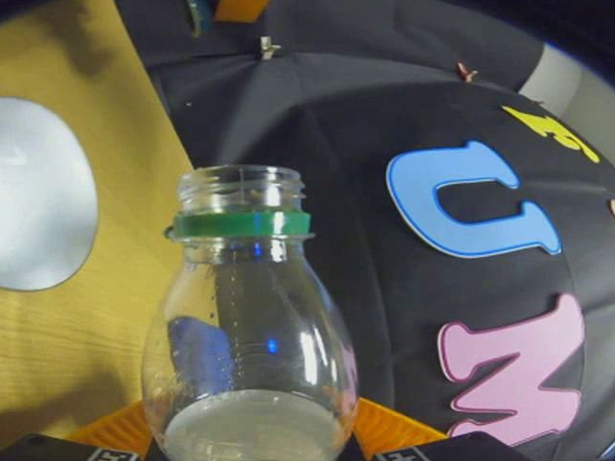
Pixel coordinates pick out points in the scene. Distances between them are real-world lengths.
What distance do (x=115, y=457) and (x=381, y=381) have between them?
42.2 cm

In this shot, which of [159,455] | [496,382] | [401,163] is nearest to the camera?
[159,455]

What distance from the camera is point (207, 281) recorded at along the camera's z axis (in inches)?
2.65

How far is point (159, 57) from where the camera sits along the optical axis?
16.48 inches

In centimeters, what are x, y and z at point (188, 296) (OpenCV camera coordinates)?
(-2.8, 1.8, 6.7)

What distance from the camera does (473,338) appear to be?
0.40 metres

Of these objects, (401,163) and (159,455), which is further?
(401,163)

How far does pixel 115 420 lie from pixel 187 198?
0.09 meters

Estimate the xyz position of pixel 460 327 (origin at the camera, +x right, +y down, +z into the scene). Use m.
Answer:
(0.248, 0.157, 0.413)

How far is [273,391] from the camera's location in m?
0.06

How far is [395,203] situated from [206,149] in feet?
1.07

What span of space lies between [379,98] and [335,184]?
0.973 feet

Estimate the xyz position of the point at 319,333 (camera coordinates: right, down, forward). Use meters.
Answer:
(0.004, 0.028, 0.070)

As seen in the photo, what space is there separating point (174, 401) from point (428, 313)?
0.44 m

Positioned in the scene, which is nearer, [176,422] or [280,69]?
[176,422]

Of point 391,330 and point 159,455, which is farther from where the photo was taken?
point 391,330

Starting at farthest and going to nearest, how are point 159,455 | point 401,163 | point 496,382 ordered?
point 401,163
point 496,382
point 159,455

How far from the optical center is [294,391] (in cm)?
6.2

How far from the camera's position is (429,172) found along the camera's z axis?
1.743 ft

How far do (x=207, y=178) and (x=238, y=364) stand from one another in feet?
0.17

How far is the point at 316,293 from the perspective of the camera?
0.08 meters

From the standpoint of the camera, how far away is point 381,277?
46.2cm

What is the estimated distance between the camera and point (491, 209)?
19.59 inches
